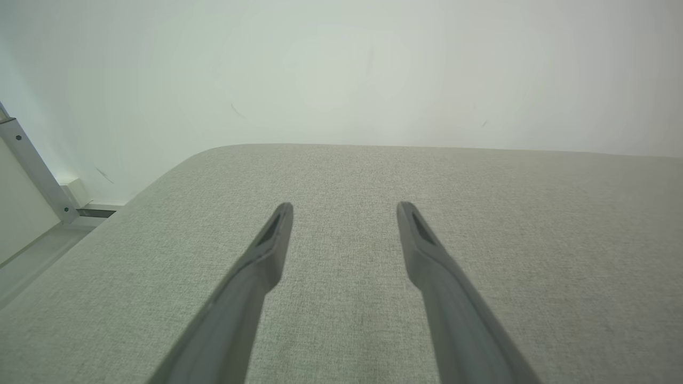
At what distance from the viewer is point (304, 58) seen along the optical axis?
561 mm

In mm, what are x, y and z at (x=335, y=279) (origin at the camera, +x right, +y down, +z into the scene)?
(-4, 63, 214)

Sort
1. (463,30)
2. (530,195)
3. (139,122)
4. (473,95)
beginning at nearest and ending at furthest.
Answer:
(530,195) < (463,30) < (473,95) < (139,122)

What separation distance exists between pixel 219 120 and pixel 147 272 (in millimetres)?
516

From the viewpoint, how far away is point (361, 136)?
2.102ft

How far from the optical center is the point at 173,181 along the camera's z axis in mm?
377

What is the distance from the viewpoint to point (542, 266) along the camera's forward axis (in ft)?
0.714

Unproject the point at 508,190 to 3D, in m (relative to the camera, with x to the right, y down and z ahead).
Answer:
(0.206, -0.017, 0.313)

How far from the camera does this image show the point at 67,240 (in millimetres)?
675

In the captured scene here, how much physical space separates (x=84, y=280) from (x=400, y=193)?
0.331 meters

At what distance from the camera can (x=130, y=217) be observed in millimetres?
303

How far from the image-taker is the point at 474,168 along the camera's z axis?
369mm

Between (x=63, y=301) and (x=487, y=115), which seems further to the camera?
(x=487, y=115)

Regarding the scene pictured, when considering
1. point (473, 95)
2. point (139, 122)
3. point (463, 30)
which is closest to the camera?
point (463, 30)

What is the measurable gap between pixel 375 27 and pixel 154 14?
0.480 meters

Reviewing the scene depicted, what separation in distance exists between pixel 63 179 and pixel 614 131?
154.9cm

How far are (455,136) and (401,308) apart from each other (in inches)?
21.38

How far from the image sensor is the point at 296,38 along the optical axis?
0.543m

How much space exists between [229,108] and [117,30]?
0.296m

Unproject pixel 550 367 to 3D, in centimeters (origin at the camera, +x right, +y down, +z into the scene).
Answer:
(13.6, 10.7, 15.9)

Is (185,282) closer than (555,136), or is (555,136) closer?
(185,282)

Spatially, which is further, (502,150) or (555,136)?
(555,136)

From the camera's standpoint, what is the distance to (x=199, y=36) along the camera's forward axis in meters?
0.550
